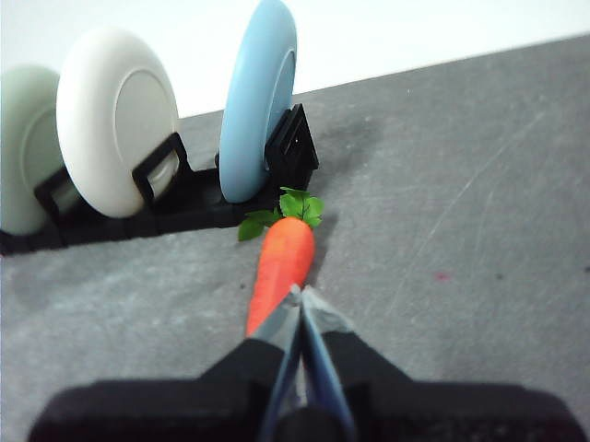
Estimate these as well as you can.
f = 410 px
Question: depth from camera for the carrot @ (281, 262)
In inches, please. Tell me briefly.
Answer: The z-distance from the camera to the carrot @ (281, 262) is 12.2 in.

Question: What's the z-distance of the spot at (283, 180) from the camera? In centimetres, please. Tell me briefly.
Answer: Relative to the camera, the spot at (283, 180) sits at a depth of 40.4 cm.

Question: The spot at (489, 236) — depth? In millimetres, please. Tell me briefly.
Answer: The spot at (489, 236) sits 318 mm from the camera.

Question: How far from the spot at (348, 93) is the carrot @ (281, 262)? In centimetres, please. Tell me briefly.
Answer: The direct distance between the carrot @ (281, 262) and the spot at (348, 93) works out to 46.4 cm.

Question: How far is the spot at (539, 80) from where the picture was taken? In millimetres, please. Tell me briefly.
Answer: The spot at (539, 80) is at a depth of 527 mm.

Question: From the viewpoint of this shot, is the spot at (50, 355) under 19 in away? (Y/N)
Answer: Y

